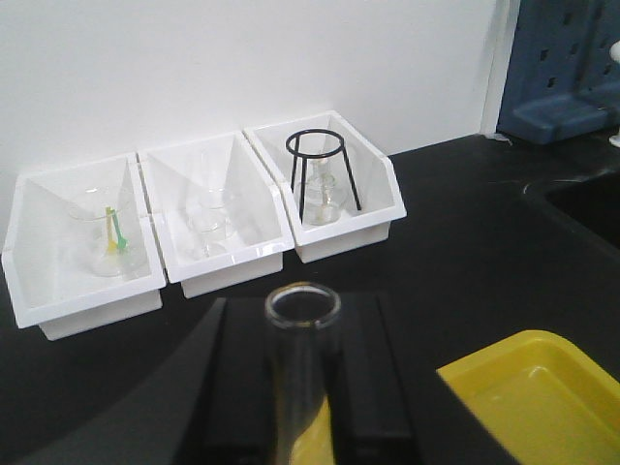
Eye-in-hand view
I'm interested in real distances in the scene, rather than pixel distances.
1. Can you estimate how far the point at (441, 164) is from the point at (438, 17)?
0.240 m.
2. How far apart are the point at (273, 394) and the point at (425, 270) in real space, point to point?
0.568 m.
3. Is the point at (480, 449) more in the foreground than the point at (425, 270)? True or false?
True.
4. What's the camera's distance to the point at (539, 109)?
0.877 m.
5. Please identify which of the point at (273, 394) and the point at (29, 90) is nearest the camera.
The point at (273, 394).
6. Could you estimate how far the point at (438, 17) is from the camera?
0.763 m.
